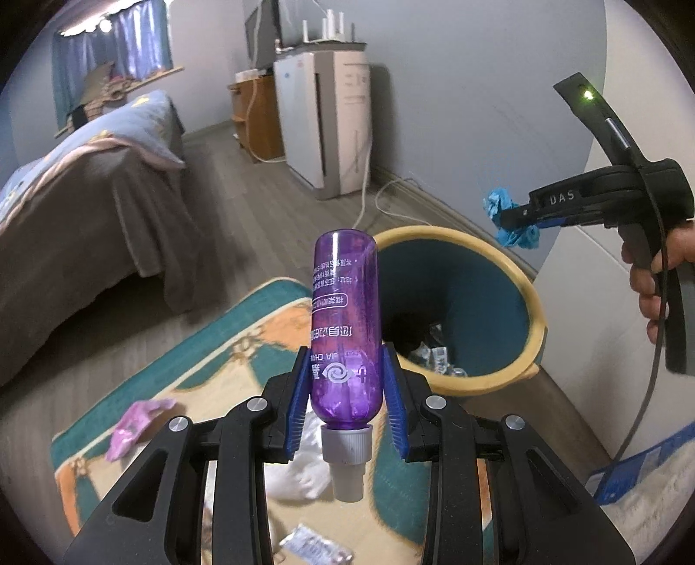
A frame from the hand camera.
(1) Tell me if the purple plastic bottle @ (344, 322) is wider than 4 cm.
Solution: No.
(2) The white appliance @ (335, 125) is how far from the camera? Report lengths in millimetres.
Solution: Maybe 786 mm.
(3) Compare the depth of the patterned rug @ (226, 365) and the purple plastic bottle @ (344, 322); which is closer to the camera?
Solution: the purple plastic bottle
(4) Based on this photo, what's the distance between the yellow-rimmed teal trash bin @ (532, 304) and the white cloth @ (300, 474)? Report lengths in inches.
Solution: approx 12.7 in
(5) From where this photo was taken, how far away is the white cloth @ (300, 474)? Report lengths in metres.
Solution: 0.180 m.
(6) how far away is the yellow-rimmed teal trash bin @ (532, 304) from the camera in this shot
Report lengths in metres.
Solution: It's about 0.282 m away.
